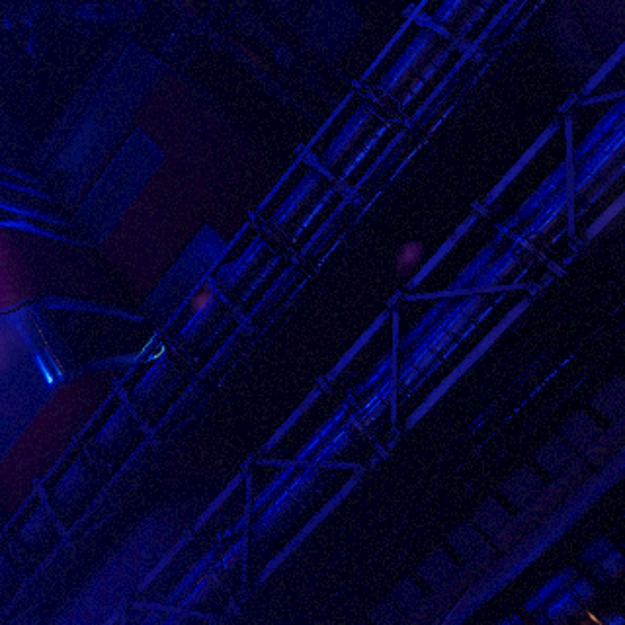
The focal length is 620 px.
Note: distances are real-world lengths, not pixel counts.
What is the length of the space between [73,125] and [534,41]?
1154 inches

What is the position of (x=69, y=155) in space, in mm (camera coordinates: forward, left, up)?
(39150, 15654, 10157)

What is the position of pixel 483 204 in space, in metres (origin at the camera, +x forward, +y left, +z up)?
(12.76, -3.46, 2.23)

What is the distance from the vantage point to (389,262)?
31973 mm

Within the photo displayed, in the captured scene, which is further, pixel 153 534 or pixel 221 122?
pixel 221 122

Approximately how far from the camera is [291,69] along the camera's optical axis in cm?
2555

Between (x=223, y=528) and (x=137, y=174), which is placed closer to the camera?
(x=223, y=528)

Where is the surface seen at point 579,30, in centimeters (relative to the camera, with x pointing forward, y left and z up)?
(2200, -942, 1004)

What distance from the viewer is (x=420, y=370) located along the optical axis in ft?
42.5

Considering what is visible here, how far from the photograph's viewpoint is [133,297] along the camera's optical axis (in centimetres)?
3457

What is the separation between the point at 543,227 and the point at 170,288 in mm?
24797

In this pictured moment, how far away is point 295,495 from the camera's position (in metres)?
13.9

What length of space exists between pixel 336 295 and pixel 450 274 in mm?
10865

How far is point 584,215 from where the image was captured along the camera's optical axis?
12.0m

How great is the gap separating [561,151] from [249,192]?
54.3ft

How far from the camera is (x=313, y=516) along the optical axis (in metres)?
13.7

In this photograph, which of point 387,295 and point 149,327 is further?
point 149,327

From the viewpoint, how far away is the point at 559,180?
13.0 m

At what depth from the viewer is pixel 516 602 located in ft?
42.8

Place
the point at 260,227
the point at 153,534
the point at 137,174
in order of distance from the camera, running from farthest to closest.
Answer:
the point at 137,174
the point at 153,534
the point at 260,227

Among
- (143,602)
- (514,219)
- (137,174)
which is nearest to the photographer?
(514,219)

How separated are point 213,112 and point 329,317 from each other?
13.5 m

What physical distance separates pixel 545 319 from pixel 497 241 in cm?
192
